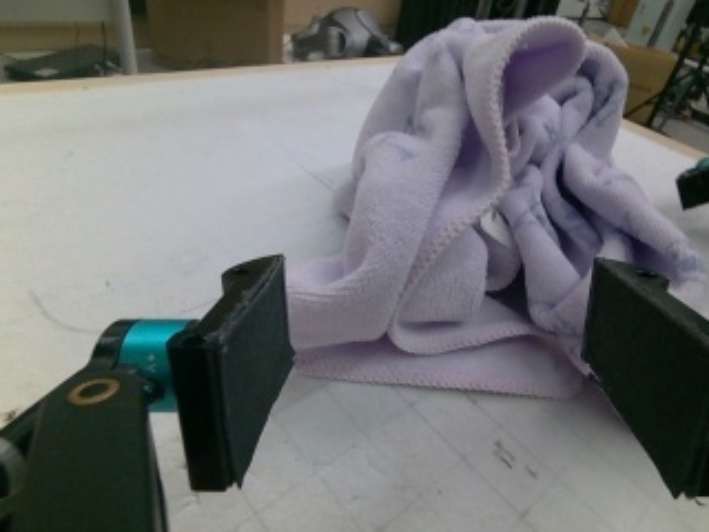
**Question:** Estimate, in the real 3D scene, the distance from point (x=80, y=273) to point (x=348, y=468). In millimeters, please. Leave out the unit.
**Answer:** 129

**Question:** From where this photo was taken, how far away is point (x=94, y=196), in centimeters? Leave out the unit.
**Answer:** 23.6

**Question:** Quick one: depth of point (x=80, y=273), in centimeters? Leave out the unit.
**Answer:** 19.4

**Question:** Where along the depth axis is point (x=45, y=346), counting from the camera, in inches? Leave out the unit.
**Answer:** 6.5

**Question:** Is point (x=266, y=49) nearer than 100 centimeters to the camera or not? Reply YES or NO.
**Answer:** NO

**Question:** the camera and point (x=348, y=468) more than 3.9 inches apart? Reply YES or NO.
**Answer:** YES

